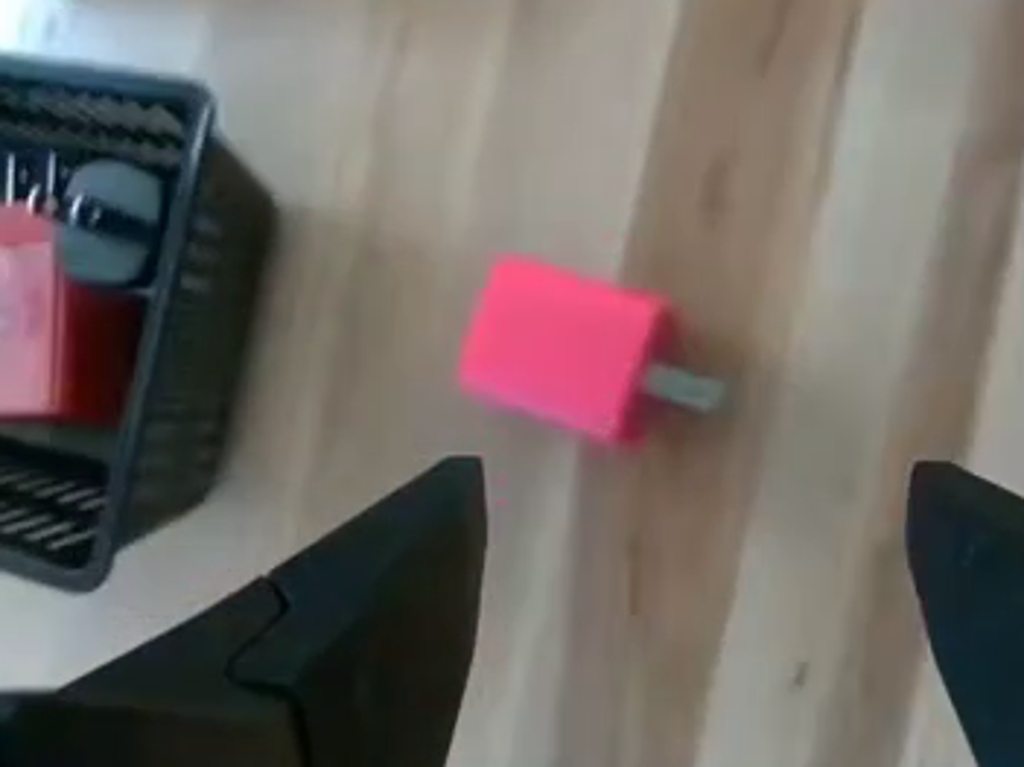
Moving the red block seen at (33,336) the least distance sideways to touch a side border, which border, left or right, would it touch? Answer: Left
Splitting the image with a vertical line between the red block seen at (33,336) and the pink block seen at (564,336), is the pink block seen at (564,336) in the left or right part? Answer: Right
